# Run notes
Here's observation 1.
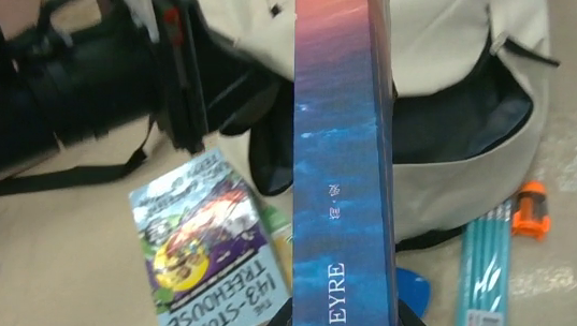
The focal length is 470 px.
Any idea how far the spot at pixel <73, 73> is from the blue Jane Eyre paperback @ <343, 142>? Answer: I'd say 181mm.
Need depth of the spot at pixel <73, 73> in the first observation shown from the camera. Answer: 250mm.
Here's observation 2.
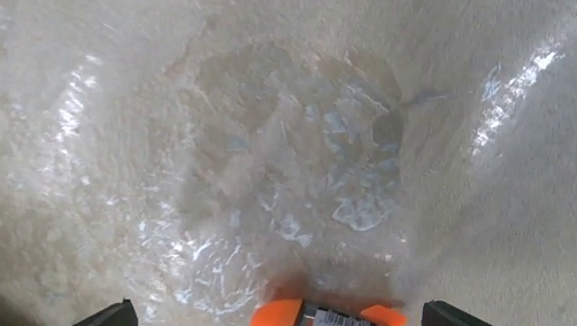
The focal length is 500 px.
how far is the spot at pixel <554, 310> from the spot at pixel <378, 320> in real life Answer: Straight line: 61mm.
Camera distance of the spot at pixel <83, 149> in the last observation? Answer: Roughly 166mm from the viewpoint.
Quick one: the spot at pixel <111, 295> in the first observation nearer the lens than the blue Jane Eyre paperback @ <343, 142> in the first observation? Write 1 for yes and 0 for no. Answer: 0
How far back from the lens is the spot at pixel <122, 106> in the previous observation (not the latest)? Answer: Looks like 266mm.
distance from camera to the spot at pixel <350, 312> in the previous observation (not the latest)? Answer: 101mm.
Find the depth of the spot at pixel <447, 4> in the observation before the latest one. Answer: Depth: 384mm.
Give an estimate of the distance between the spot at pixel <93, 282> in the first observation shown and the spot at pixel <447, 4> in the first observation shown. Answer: 473mm or so.
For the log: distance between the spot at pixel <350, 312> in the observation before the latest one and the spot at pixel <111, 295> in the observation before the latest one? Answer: approx 496mm
